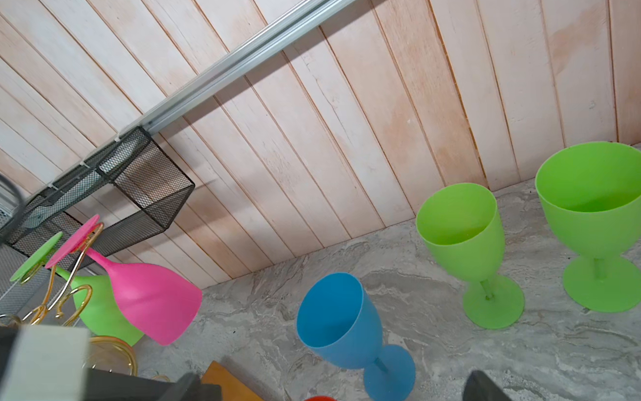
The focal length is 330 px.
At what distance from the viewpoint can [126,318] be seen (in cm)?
42.6

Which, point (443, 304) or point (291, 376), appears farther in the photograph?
point (291, 376)

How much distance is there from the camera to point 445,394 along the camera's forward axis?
0.384 m

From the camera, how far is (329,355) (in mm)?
332

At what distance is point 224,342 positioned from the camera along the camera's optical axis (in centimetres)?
66.9

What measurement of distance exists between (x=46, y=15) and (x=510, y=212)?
0.767 m

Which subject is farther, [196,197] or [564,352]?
[196,197]

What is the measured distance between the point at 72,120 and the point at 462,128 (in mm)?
693

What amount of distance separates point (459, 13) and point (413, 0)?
6.3 centimetres

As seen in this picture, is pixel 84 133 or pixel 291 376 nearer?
pixel 291 376

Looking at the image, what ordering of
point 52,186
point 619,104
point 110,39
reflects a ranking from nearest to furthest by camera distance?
1. point 619,104
2. point 110,39
3. point 52,186

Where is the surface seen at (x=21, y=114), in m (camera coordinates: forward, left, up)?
(0.628, 0.554, 0.149)

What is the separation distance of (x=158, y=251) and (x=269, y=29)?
2.014 ft

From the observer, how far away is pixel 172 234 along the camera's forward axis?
77.8cm

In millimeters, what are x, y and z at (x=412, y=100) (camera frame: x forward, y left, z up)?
(503, -143, 144)

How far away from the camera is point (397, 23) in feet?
1.454

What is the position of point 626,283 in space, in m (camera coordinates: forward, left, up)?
(0.353, -0.343, -0.087)

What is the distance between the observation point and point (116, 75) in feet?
1.823

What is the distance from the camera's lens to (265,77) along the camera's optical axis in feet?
1.705

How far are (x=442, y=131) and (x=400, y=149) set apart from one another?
2.86 inches

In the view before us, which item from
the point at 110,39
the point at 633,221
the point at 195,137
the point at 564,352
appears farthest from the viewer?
the point at 195,137

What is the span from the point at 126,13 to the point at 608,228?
63.9 centimetres

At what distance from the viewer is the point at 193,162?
64.3 cm
